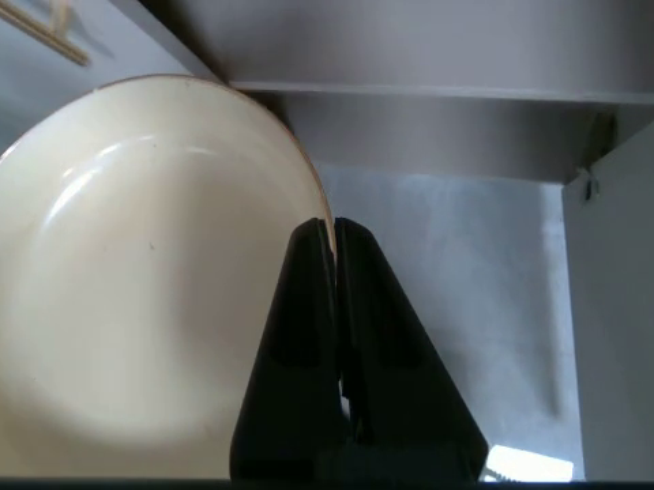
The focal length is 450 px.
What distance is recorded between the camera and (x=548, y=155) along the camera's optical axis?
60.3 centimetres

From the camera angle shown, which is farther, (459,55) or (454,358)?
(454,358)

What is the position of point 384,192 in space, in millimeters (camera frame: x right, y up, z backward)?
(98, 91, -778)

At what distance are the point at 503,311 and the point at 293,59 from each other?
0.514 m

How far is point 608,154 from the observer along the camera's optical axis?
45.8 cm

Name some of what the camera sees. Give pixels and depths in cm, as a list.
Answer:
- shallow cream bowl [123, 272]: 16.5 cm

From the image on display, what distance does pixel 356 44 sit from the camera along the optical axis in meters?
0.403

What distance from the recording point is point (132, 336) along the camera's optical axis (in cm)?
15.9

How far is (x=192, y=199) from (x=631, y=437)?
0.472 meters

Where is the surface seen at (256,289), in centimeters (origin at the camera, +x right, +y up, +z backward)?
(-2.4, -1.5, -15.4)

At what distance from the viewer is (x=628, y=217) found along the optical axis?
42.0 centimetres

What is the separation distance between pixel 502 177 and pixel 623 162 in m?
0.201

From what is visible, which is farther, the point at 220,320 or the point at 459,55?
the point at 459,55

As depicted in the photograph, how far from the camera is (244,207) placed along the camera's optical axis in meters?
0.157

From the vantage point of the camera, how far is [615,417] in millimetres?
468

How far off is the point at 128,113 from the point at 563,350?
0.715 metres

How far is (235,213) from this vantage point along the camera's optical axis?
15.9cm

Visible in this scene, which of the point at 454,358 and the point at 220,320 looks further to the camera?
the point at 454,358
